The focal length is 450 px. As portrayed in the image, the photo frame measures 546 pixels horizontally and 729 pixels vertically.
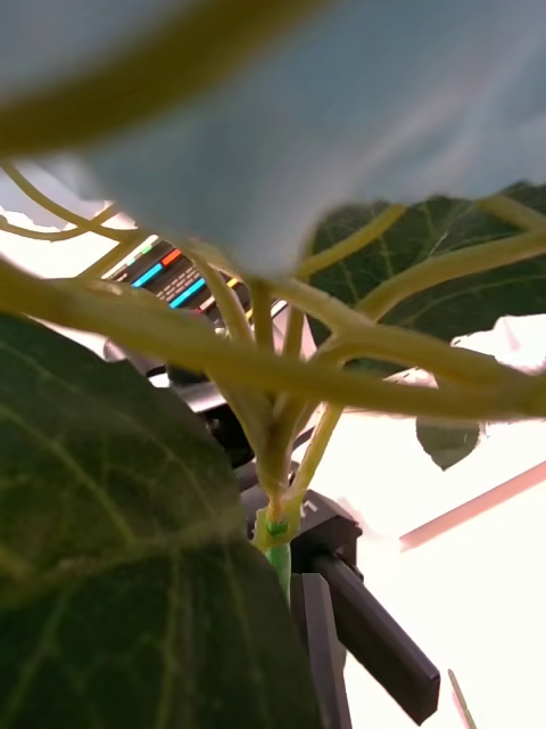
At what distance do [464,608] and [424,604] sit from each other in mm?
50

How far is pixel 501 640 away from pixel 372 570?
0.20m

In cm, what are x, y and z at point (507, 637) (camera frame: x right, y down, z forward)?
(23.8, 26.9, 43.8)

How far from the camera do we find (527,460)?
0.54 m

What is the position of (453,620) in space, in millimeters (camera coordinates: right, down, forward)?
(204, 279, 486)

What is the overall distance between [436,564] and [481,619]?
91 millimetres

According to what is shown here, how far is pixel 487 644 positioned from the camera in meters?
0.45

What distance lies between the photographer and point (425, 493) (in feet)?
2.11

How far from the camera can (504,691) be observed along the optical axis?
0.41m

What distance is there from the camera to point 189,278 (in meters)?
1.94

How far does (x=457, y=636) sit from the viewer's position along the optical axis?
1.545 ft

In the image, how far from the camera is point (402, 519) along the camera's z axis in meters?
0.63

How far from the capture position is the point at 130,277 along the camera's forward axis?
1872 millimetres

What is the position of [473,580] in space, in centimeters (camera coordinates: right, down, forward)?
(23.6, 24.5, 50.7)

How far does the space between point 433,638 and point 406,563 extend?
10.7cm

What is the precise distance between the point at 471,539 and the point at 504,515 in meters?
0.05

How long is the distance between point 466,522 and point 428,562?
71 millimetres

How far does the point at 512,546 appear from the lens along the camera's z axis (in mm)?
506
